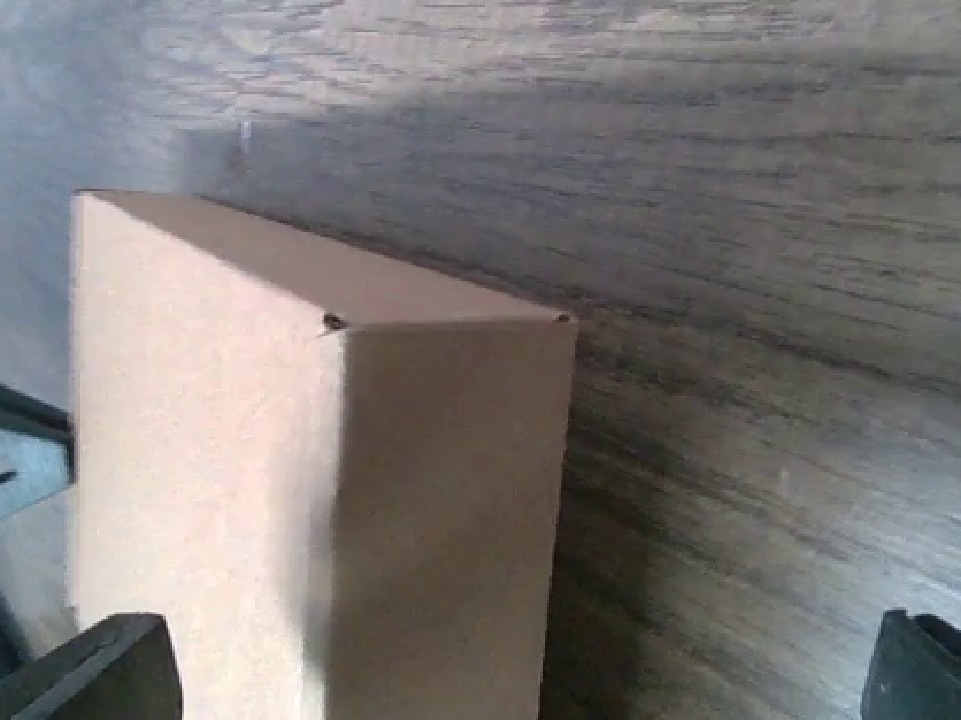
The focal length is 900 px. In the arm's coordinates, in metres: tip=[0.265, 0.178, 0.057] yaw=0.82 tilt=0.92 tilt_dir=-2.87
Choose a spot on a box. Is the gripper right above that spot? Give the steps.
Box: at (320, 424)
Going straight down, the gripper lands at: (772, 584)
Error right in the picture ≈ -0.023 m
Error up in the picture ≈ 0.025 m
Picture right, in the arm's axes = (cos(yaw), sin(yaw)) = (cos(0.82), sin(0.82)) = (0.682, 0.731)
Picture up, in the arm's axes = (-sin(yaw), cos(yaw)) = (-0.731, 0.682)
Move = error right × picture right + error up × picture up = -0.023 × (0.682, 0.731) + 0.025 × (-0.731, 0.682) = (-0.034, 0.000) m
New position = tip + move = (0.265, 0.178) + (-0.034, 0.000) = (0.231, 0.178) m
Length of the move = √((-0.034)² + 0.000²) = 0.034 m
Lined up (within 0.02 m)? 0.034 ≥ 0.02, so no
